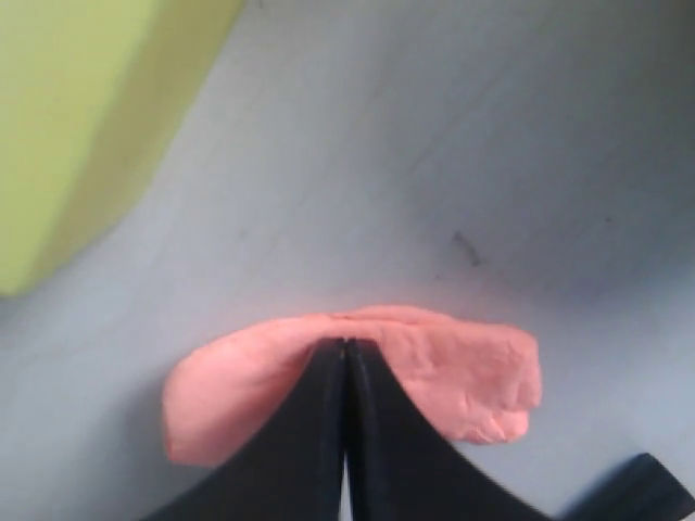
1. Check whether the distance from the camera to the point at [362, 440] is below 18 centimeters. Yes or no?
yes
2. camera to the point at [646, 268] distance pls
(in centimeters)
It's about 14.3 centimeters away.
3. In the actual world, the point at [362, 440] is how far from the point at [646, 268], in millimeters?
~102 millimeters
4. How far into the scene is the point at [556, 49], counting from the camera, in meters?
Looks like 0.126 meters.
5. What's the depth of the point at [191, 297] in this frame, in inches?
Estimated at 5.0 inches.
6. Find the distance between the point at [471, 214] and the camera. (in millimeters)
Close to 132 millimeters.
